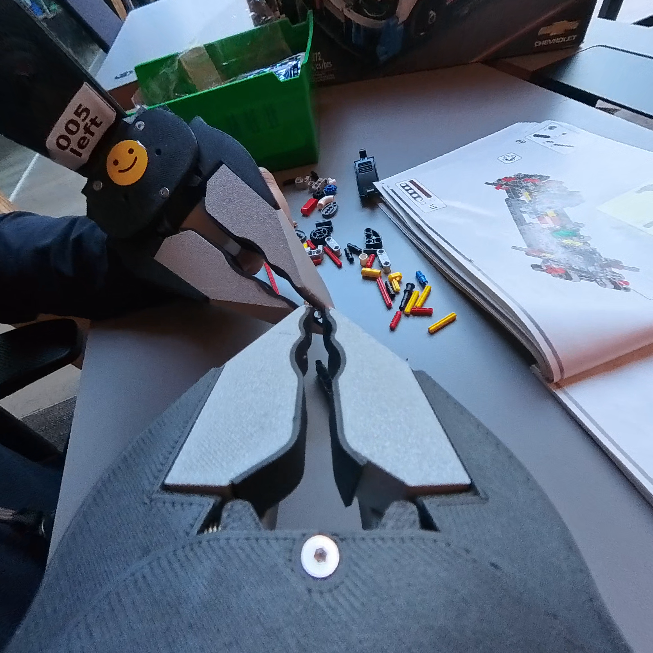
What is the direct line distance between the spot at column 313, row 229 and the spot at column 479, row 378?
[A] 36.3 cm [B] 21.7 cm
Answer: [B]
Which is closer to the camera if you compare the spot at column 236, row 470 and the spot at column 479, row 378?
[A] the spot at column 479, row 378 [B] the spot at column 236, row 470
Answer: [B]
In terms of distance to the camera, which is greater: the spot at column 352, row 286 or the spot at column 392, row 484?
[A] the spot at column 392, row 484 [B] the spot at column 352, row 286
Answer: [B]
